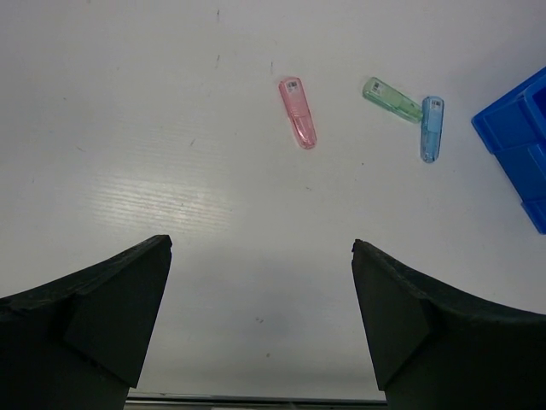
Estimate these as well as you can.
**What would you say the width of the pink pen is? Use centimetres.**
I'd say 2.6 centimetres.

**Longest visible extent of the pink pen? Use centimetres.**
Approximately 8.5 centimetres.

